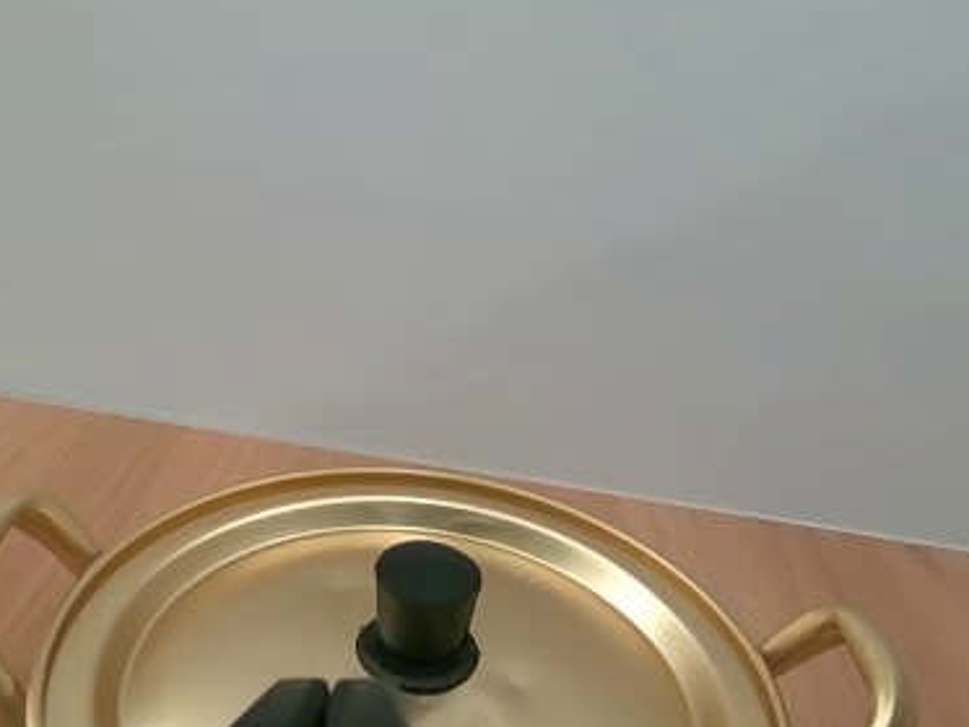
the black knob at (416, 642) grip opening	2.1 cm
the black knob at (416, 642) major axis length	3.3 cm
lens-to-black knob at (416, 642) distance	21.8 cm
